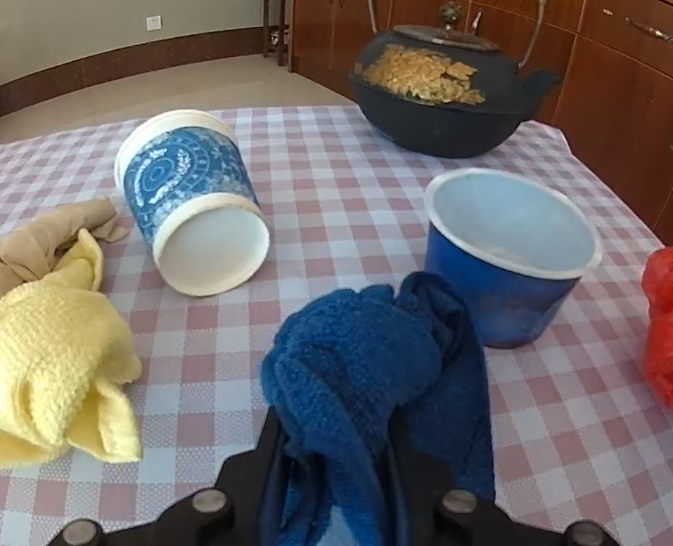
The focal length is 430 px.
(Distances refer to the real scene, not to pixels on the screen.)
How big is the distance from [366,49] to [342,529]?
0.326 meters

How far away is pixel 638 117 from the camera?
79.2cm

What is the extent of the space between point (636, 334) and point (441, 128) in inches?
7.52

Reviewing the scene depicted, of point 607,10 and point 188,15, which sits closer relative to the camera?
point 607,10

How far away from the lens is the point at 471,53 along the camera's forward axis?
0.898 ft

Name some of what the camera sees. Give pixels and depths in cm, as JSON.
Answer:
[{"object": "blue towel", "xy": [380, 367], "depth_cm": 11.0}]

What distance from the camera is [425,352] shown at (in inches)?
4.75

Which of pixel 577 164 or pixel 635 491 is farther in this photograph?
pixel 577 164

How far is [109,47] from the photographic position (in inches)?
76.64

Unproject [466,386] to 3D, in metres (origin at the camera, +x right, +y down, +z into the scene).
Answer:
(0.041, 0.035, 0.127)

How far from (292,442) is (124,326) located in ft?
0.261

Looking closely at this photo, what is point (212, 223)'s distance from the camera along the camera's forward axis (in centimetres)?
17.4

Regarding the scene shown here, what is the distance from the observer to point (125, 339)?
13.3cm

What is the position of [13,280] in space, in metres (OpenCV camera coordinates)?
(-0.144, 0.000, 0.153)

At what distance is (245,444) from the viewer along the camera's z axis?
0.143m

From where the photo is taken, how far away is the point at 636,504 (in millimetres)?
123

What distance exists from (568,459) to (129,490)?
6.56 inches

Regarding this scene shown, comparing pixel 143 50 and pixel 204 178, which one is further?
pixel 143 50
